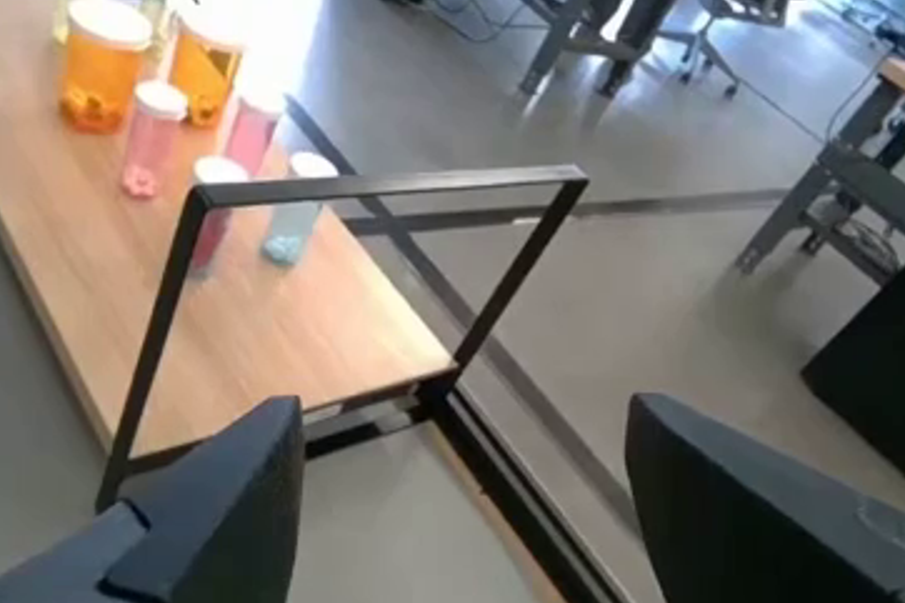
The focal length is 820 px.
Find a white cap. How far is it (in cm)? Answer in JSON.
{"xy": [103, 18], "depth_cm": 44.9}
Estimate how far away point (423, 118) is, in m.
2.812
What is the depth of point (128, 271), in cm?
40.9
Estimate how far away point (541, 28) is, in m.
3.776
